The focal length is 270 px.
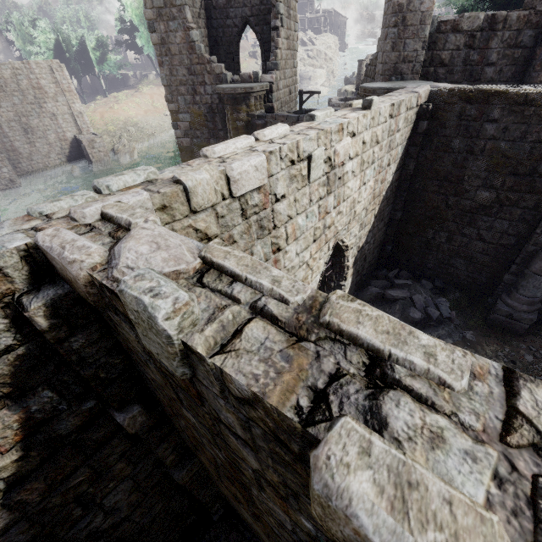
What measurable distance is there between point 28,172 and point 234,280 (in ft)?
134

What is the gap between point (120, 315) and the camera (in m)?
1.70

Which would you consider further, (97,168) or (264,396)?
(97,168)

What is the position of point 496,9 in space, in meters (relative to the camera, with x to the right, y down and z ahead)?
(24.36, -28.20, 29.25)

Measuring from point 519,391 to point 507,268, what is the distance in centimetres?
1023

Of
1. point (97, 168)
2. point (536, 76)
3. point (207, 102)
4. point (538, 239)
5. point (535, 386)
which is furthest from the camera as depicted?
point (97, 168)

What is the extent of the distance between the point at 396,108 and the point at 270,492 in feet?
25.0

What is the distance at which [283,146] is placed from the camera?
12.3 ft

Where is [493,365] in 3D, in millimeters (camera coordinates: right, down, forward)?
(809, 344, 986)

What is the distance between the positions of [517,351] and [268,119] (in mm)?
12820

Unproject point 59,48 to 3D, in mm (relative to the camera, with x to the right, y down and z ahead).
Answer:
(-31236, -32864, 40062)

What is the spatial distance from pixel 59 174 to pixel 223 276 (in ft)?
128

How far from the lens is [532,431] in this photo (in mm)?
818

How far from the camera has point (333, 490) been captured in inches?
28.5

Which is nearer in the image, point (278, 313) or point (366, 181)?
point (278, 313)

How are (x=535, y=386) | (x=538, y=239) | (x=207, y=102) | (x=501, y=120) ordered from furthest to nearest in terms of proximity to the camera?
1. (x=207, y=102)
2. (x=538, y=239)
3. (x=501, y=120)
4. (x=535, y=386)

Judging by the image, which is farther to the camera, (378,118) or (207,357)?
(378,118)

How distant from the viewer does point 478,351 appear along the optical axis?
27.6 feet

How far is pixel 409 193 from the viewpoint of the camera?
9.31m

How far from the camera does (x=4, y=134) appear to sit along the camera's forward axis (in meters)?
27.9

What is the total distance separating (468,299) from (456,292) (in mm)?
523

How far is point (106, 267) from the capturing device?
1.64 metres

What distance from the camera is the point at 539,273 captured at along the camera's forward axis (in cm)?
767
